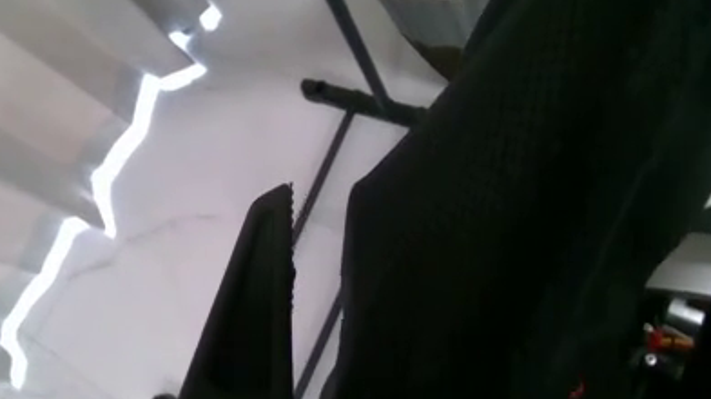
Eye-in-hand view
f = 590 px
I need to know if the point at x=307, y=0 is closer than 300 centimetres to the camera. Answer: yes
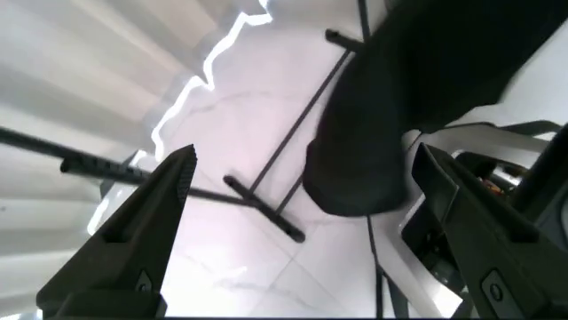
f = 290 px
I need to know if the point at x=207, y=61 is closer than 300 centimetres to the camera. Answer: yes
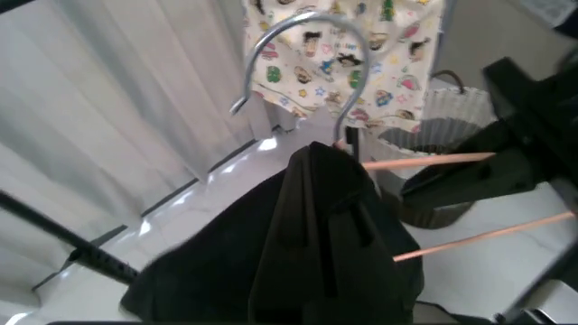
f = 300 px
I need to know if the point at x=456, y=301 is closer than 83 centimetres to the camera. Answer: no
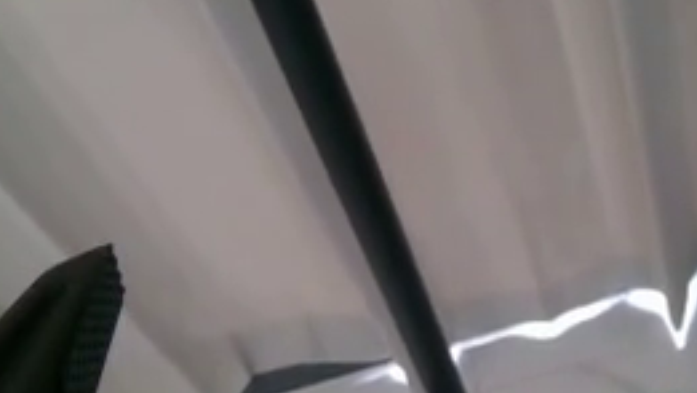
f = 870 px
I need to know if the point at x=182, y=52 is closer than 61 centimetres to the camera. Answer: no
